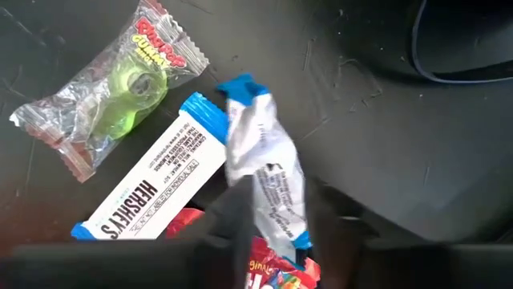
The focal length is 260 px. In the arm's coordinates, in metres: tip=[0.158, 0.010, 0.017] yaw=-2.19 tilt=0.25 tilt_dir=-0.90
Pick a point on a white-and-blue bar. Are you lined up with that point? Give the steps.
White-and-blue bar: pixel (264, 172)
Where the gripper would land: (280, 187)
Gap right in the picture ≈ -0.007 m
Gap up in the picture ≈ 0.007 m
Picture right, in the arm's axes = (cos(yaw), sin(yaw)) = (cos(-2.19), sin(-2.19)) = (-0.580, -0.814)
Picture up, in the arm's axes = (-sin(yaw), cos(yaw)) = (0.814, -0.580)
Move = gap right · picture right + gap up · picture up = -0.007 · (-0.580, -0.814) + 0.007 · (0.814, -0.580) = (0.010, 0.002) m
New position = tip + move = (0.158, 0.010) + (0.010, 0.002) = (0.168, 0.012) m
Length of the move = √(0.010² + 0.002²) = 0.010 m
Lined up (within 0.02 m)? 0.010 < 0.02, so yes
